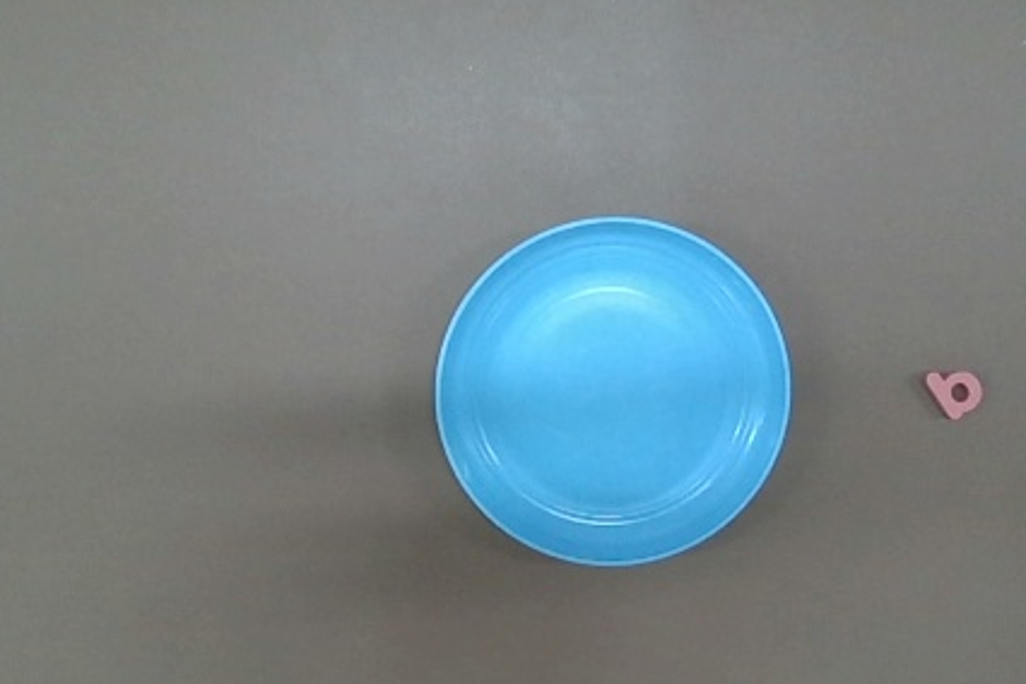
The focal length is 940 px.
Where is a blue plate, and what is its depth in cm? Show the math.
Position in the image: (612, 386)
Edge pixels: (437, 391), (788, 391)
Apparent size = 788 - 437 = 351 px
True size ≈ 19.7 cm
Depth = focal length · true size / apparent size = 940 · 19.7 / 351 = 52.8 cm
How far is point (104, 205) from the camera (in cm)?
53.2
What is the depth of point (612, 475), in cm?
54.8
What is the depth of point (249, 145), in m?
0.53
